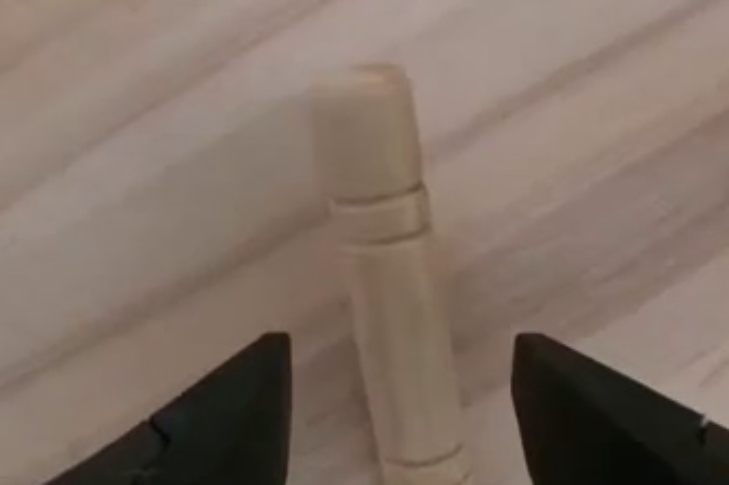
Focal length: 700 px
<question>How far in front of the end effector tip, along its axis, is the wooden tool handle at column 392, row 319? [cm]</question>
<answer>1.3 cm.</answer>
